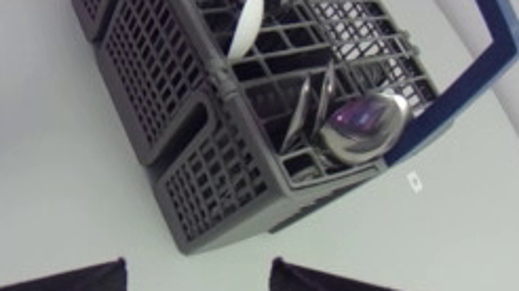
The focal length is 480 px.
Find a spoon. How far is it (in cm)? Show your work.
Pixel: (361, 129)
Edges: (334, 157), (397, 94)
Span in pixels = sqrt((397 - 334)**2 + (157 - 94)**2) = 89 px
Actual span ~ 3.8 cm
Depth = focal length * actual span / span in pixels = 480 * 3.8 / 89 = 20.5 cm
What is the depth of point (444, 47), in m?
0.541
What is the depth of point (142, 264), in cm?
27.3
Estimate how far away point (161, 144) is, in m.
0.270
